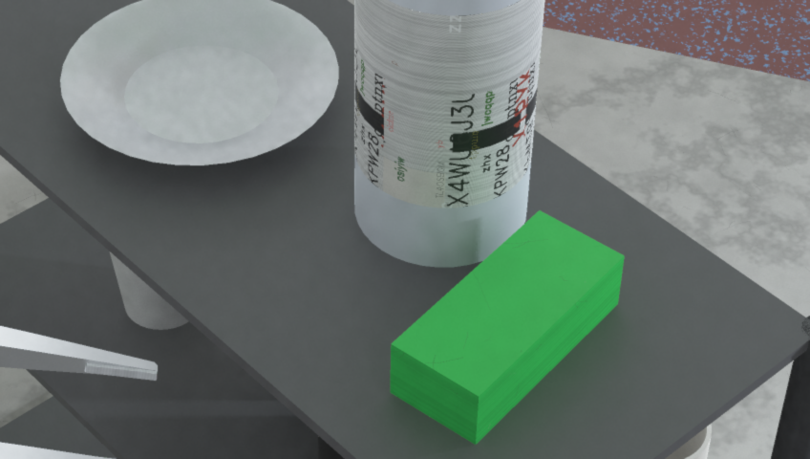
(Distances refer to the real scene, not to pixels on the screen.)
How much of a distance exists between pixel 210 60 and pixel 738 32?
171.8 cm

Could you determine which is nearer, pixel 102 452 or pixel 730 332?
pixel 730 332

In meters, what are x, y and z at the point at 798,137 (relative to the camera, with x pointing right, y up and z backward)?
(0.323, 0.076, -1.589)

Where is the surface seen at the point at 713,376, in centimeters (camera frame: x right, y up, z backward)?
(14.4, -6.9, -90.5)

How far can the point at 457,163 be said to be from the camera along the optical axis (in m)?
0.908

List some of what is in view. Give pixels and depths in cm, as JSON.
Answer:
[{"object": "block", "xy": [505, 326], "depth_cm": 88.1}]

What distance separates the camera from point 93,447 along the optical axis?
1327mm

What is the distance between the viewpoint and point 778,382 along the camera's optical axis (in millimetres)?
1392

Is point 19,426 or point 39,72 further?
point 19,426

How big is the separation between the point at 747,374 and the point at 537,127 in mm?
704

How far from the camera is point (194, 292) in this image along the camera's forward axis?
36.97 inches

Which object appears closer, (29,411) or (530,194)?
(530,194)

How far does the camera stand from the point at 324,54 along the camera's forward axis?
3.442 feet

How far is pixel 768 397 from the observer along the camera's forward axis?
4.532ft

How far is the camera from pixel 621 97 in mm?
1623

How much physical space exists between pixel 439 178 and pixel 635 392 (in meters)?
0.136

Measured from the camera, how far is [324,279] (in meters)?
0.947
